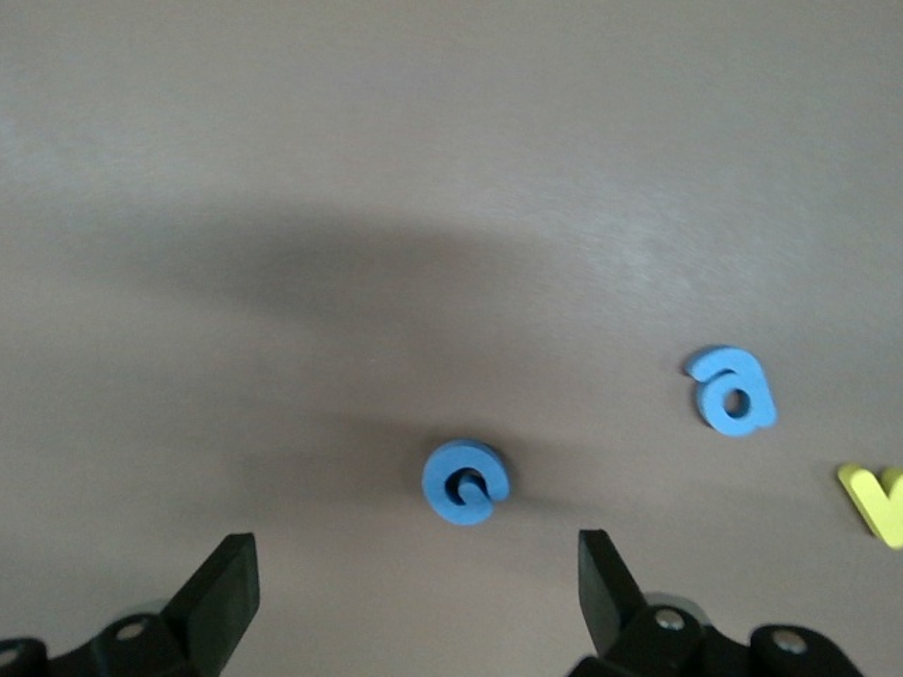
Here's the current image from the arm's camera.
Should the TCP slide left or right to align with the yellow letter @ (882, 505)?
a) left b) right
b)
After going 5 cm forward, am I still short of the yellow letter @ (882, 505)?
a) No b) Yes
a)
